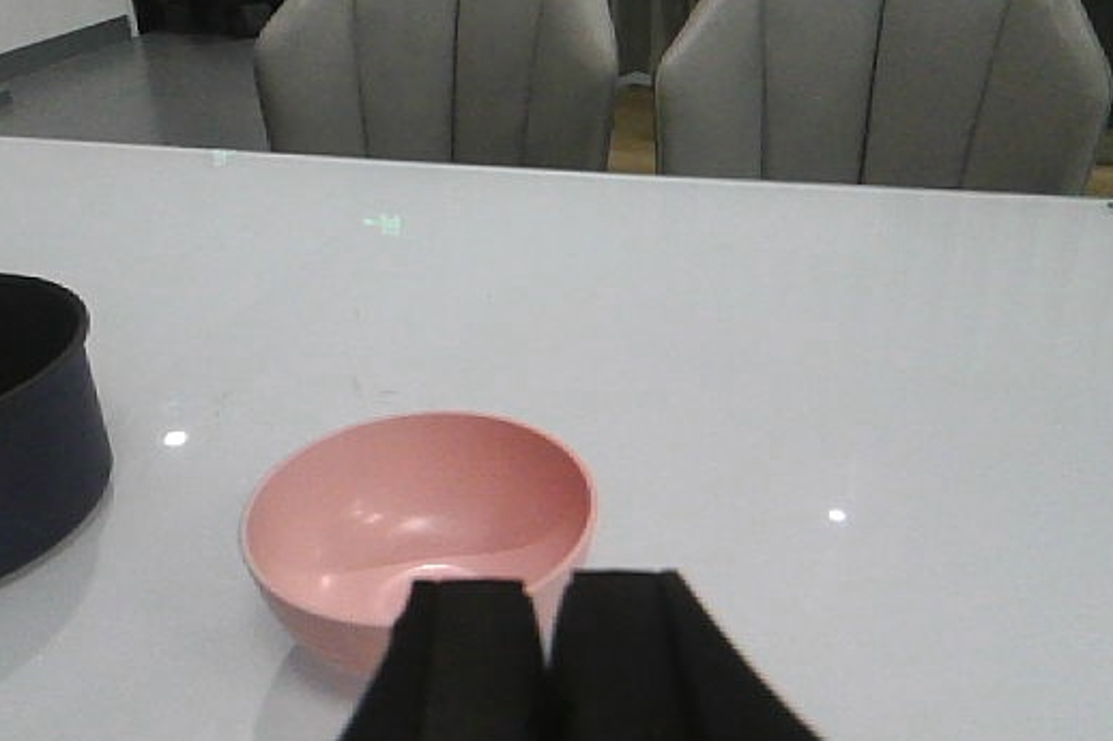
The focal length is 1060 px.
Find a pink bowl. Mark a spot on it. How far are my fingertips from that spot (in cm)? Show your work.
Where the fingertips would meet: pixel (548, 656), depth ≈ 11.7 cm
Pink bowl: pixel (430, 497), depth ≈ 45.9 cm
Ahead = object depth − fingertip depth = 45.9 − 11.7 = 34.2 cm
Right of the fingertips ≈ -4.2 cm
Down from the fingertips ≈ 2.5 cm
Distance = √(ahead² + right² + down²) = √(34.2² + (-4.2)² + 2.5²) = 34.5 cm
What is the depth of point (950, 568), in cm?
45.4
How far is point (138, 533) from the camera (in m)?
0.49
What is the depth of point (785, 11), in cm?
122.2
